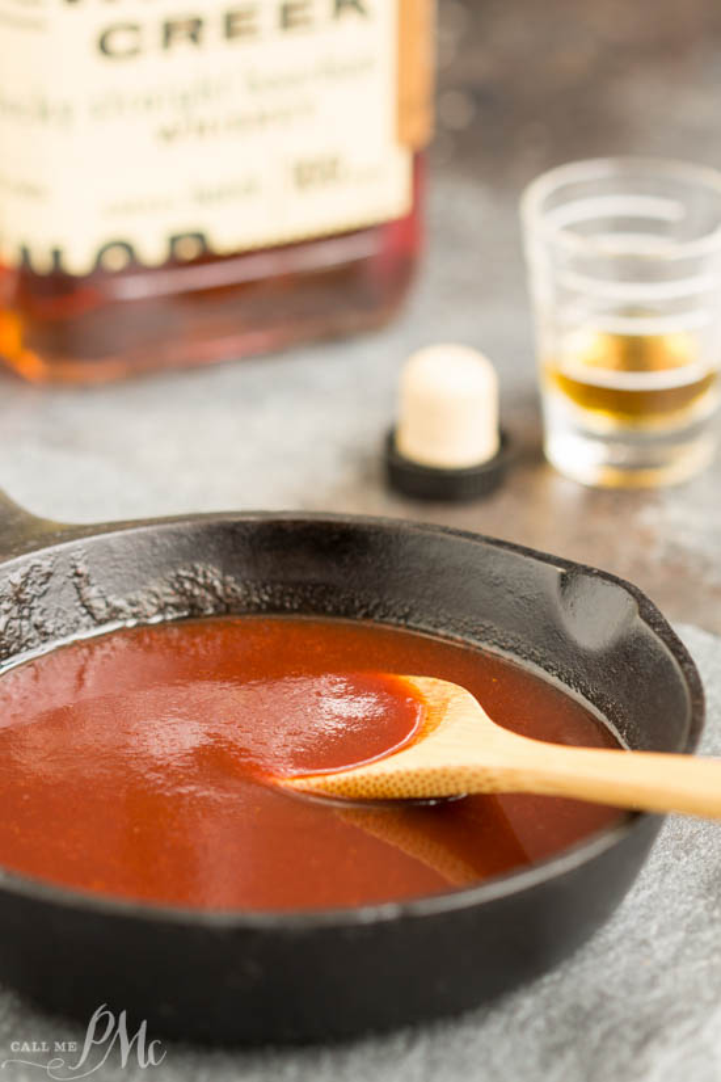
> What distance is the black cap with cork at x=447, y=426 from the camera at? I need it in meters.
0.584 m
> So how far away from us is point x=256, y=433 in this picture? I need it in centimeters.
61.6 cm
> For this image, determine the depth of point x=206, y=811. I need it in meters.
0.426 m
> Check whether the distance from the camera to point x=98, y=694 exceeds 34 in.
no
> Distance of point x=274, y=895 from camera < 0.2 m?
no
